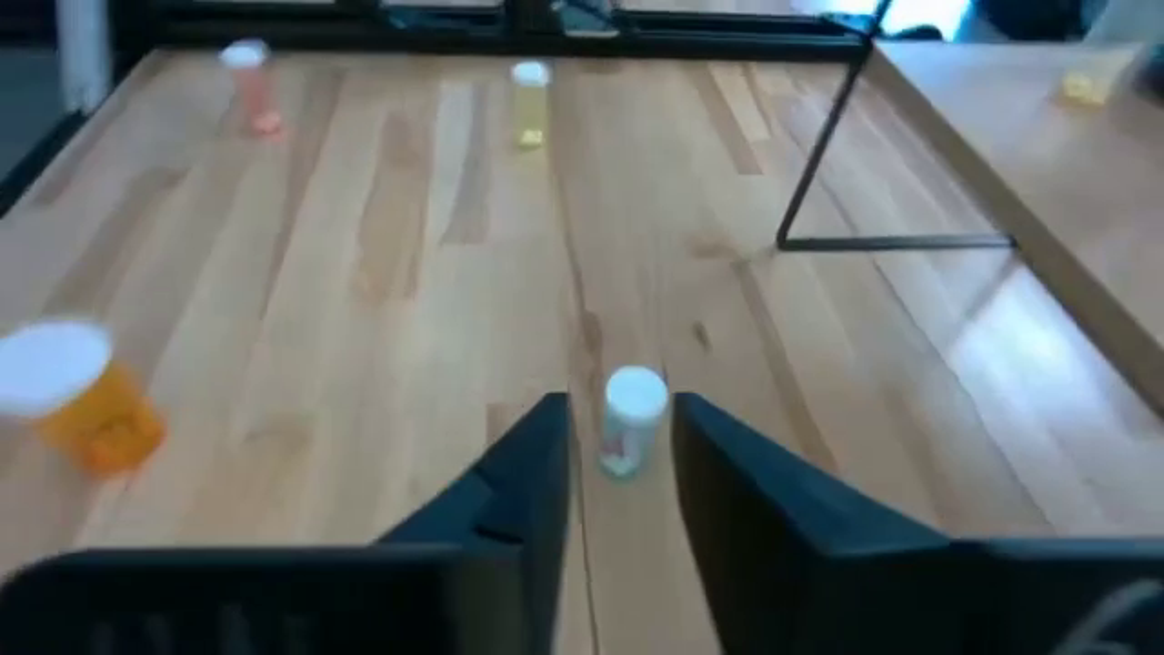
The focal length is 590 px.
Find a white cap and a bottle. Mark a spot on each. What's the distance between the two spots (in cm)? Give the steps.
White cap: at (59, 352), depth ~ 24.3 cm
Bottle: at (637, 392), depth ~ 25.5 cm
Difference in the image plane ~ 24.2 cm
Depth difference = 25.5 - 24.3 = 1.2 cm
Distance = sqrt(difference in the image plane**2 + depth difference**2) = sqrt(24.2**2 + 1.2**2) = 24.2 cm
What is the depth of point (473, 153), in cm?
46.9
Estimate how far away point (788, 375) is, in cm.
34.1
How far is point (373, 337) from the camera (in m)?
0.340
